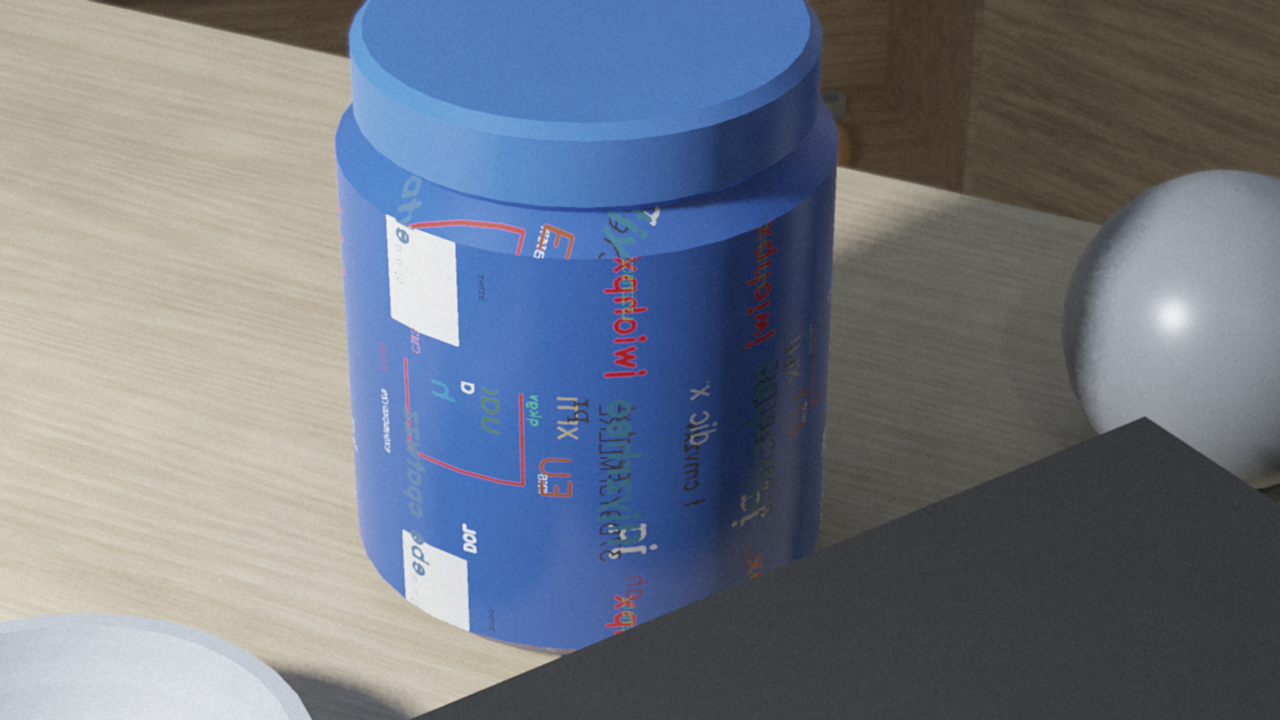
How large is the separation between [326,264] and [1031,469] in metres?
0.185

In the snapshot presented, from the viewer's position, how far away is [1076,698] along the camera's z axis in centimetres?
39.3

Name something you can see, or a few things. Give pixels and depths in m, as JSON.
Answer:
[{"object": "ball", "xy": [1185, 319], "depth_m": 0.471}]

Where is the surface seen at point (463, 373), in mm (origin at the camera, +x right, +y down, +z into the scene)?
(-27, 2, 433)

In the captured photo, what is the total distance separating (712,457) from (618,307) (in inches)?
1.34

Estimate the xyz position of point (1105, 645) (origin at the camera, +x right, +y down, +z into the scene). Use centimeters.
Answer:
(6.7, 4.1, 40.3)

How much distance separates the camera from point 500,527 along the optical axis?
0.445 meters

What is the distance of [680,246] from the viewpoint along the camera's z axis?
419mm

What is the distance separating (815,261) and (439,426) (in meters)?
0.065

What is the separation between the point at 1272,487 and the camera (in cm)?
50.6

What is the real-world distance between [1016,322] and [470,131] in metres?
0.174

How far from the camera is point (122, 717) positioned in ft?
1.421

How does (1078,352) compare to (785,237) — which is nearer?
(785,237)

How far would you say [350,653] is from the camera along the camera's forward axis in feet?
1.522

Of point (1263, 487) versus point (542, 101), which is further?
point (1263, 487)

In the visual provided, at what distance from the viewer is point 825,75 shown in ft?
8.111

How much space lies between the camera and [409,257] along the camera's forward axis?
0.428m

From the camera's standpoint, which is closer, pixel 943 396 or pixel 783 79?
pixel 783 79
